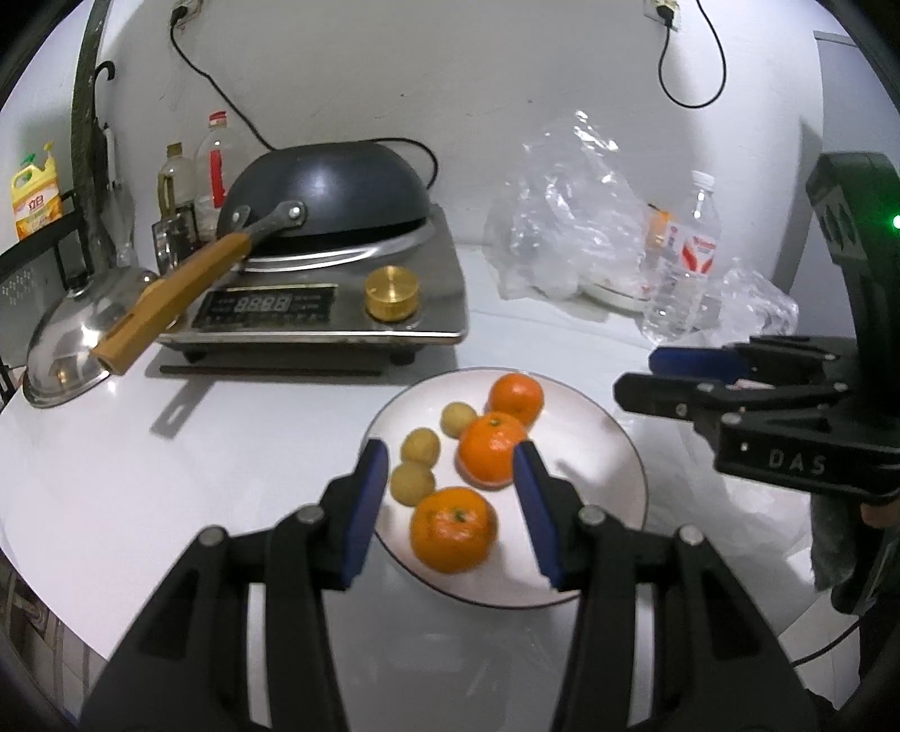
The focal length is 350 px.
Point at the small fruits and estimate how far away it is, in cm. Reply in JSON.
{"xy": [419, 448], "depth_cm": 20.3}
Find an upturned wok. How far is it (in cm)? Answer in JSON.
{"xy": [332, 192], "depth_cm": 31.8}
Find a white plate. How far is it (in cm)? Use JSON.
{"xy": [613, 451], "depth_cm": 21.2}
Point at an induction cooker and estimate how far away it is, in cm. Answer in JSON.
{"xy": [338, 304], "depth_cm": 25.3}
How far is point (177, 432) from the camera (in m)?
0.219
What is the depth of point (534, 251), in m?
0.405
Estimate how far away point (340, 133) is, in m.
0.505
